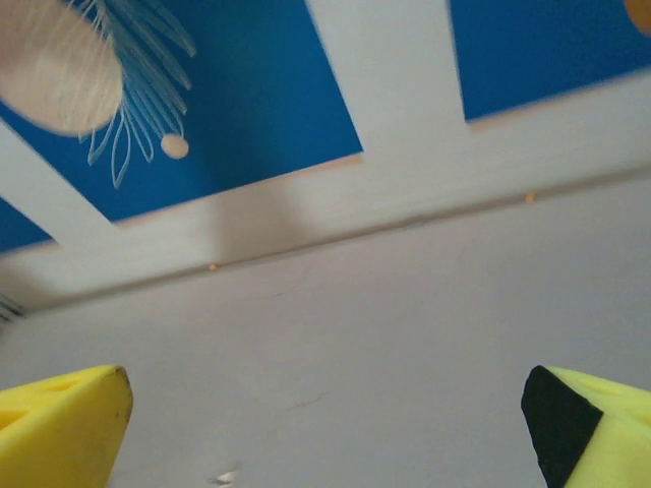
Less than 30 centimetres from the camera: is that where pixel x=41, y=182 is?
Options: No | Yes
No
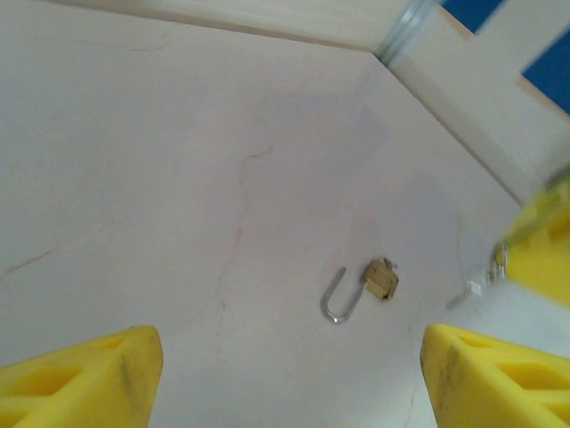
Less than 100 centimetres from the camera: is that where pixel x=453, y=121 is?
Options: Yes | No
Yes
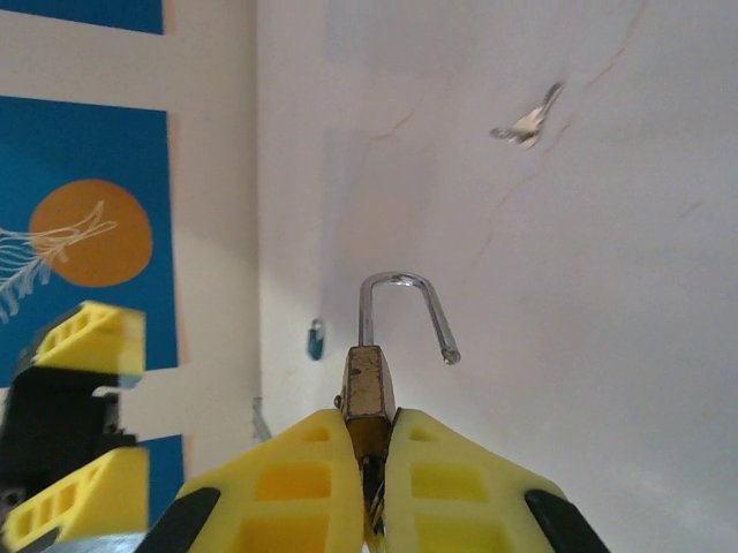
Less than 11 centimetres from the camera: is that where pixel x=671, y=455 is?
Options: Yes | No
No
